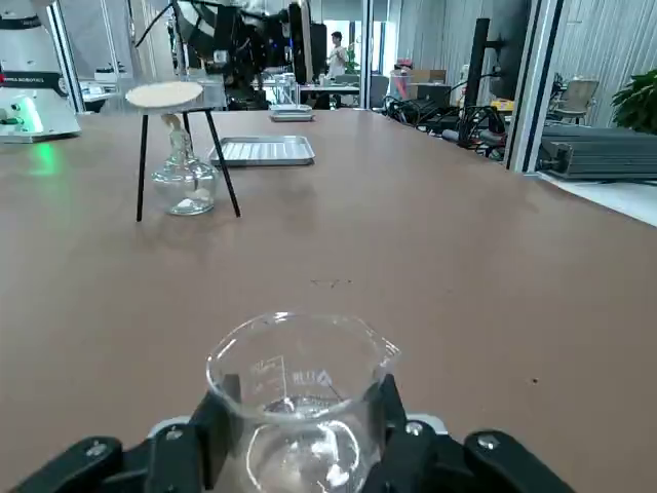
Could you tell me how far apart the tripod at column 165, row 97 and the point at column 158, row 205 really are? A rough figure will do.
=> 0.14m
Depth to the tripod at column 165, row 97, please. A rough figure will do.
=> 0.43m
distance camera the point at column 580, row 413
A rough figure will do.
=> 0.21m
between the point at column 255, row 276 and the point at column 600, row 422 which is further from camera
=> The point at column 255, row 276
Now find how far the point at column 580, row 413 is from the point at column 268, row 293. A rough figure will do.
=> 0.22m
